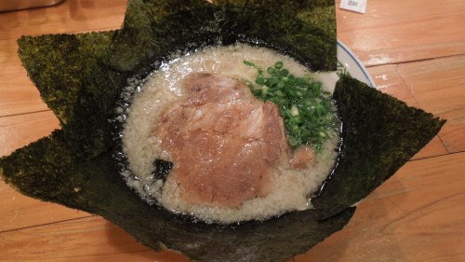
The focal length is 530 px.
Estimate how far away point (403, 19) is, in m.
0.53
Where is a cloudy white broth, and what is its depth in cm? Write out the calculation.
Position in the image: (219, 139)
Endpoints: (131, 102), (321, 182)
Size in pixels = sqrt((321 - 131)^2 + (182 - 102)^2) = 206 px
Real size ≈ 15.3 cm
Distance from the camera = focal length * real size / size in pixels = 530 * 15.3 / 206 = 39.4 cm
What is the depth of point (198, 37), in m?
0.47
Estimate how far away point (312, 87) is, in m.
0.44
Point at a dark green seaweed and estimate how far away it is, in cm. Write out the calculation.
Position in the image: (371, 142)
Endpoints: (326, 216), (397, 101)
Size in pixels = sqrt((397 - 326)^2 + (216 - 101)^2) = 135 px
Real size ≈ 9.5 cm
Distance from the camera = focal length * real size / size in pixels = 530 * 9.5 / 135 = 37.3 cm
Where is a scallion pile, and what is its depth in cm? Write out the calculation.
Position in the image: (297, 104)
Endpoints: (244, 61), (329, 136)
Size in pixels = sqrt((329 - 244)^2 + (136 - 61)^2) = 113 px
Real size ≈ 9.0 cm
Distance from the camera = focal length * real size / size in pixels = 530 * 9.0 / 113 = 42.2 cm
